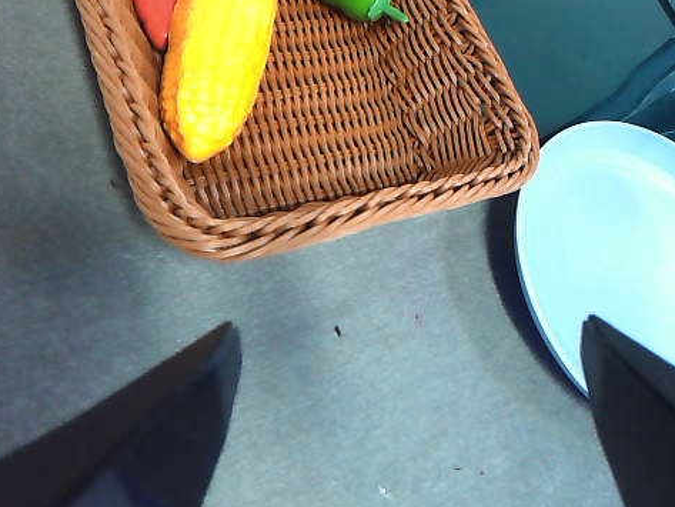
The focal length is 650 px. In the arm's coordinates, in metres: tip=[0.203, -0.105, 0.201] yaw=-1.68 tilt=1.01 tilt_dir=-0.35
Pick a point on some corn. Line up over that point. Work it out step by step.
Corn: pixel (220, 34)
Going straight down, the gripper lands at: (254, 499)
Gap right in the picture ≈ -0.053 m
Gap up in the picture ≈ 0.177 m
Picture right, in the arm's axes = (cos(yaw), sin(yaw)) = (cos(-1.68), sin(-1.68)) = (-0.109, -0.994)
Picture up, in the arm's axes = (-sin(yaw), cos(yaw)) = (0.994, -0.109)
Move = gap right * picture right + gap up * picture up = -0.053 * (-0.109, -0.994) + 0.177 * (0.994, -0.109) = (0.182, 0.033) m
New position = tip + move = (0.203, -0.105) + (0.182, 0.033) = (0.385, -0.072) m
Length of the move = sqrt(0.182^2 + 0.033^2) = 0.185 m
Already lined up (within 0.02 m)? 0.185 >= 0.02, so no
